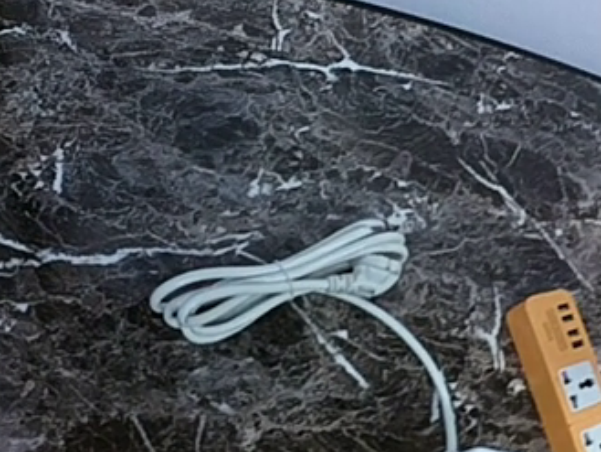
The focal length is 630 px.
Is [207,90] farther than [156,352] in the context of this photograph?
Yes

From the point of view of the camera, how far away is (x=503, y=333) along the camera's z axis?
18.46 inches

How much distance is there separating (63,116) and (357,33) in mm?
287

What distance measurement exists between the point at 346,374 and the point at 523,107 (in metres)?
0.35

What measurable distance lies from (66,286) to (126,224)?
63mm

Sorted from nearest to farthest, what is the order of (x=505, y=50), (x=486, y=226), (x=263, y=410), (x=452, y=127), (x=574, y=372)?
(x=263, y=410)
(x=574, y=372)
(x=486, y=226)
(x=452, y=127)
(x=505, y=50)

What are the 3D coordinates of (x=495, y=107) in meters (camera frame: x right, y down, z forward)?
(0.191, -0.119, 0.591)

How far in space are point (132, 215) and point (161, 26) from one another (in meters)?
0.19

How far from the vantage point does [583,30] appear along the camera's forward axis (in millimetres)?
643

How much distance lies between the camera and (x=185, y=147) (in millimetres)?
477

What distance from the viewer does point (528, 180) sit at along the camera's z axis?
1.820ft

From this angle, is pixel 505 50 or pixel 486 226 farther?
pixel 505 50

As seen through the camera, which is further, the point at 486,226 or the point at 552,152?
the point at 552,152

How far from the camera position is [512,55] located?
2.103 ft

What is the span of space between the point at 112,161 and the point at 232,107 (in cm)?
11.1

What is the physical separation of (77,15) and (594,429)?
0.55 meters

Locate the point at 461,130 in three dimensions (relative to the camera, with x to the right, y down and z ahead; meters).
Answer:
(0.147, -0.089, 0.562)

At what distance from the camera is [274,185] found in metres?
0.48

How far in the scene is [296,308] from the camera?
1.430 ft

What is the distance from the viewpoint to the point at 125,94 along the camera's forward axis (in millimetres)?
487

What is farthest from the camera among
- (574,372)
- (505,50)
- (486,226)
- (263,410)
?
(505,50)

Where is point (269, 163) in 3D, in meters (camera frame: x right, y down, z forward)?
(-0.024, -0.049, 0.489)

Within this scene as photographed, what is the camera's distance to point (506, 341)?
1.529ft
